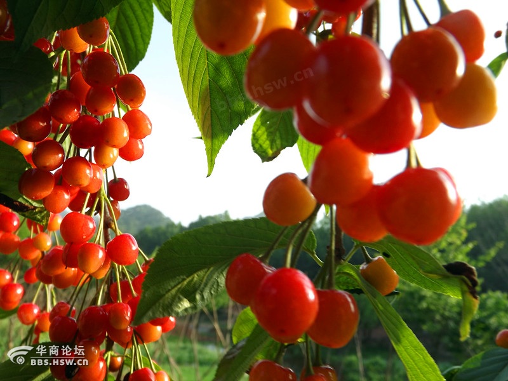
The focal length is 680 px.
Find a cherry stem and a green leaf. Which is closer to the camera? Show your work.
Cherry stem: at (308, 357), depth ≈ 18.4 cm
Green leaf: at (203, 265), depth ≈ 21.6 cm
Comparison: 18.4 < 21.6
Closer: cherry stem
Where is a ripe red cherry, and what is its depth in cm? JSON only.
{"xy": [347, 81], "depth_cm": 13.4}
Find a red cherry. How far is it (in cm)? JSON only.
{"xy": [286, 304], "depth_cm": 15.0}
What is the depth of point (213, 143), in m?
0.248
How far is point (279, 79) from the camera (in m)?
0.142
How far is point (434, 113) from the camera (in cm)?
15.6
